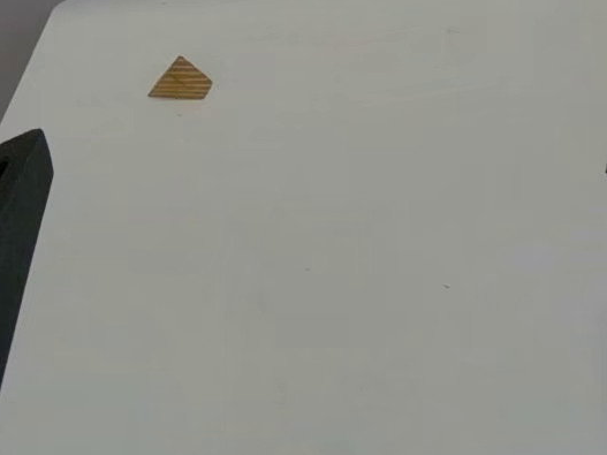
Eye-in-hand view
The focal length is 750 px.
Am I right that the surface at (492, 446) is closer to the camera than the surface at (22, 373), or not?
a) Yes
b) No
a
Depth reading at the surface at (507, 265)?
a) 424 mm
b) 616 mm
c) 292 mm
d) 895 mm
a
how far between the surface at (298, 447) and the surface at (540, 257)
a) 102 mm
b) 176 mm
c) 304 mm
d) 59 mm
b
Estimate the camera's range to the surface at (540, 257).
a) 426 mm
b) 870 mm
a
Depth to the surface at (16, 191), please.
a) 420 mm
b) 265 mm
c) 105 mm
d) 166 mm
c
